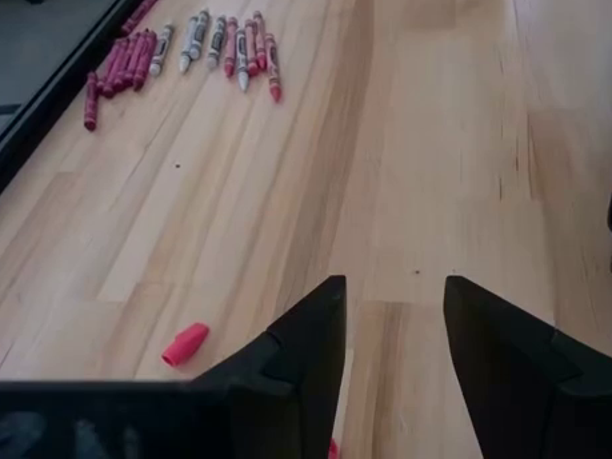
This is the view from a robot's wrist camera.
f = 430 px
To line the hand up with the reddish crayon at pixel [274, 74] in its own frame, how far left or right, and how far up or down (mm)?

left 84, up 49

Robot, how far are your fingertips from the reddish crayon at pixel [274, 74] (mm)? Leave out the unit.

288

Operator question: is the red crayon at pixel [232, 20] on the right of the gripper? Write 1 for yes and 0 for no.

0

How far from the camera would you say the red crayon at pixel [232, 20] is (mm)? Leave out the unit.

418

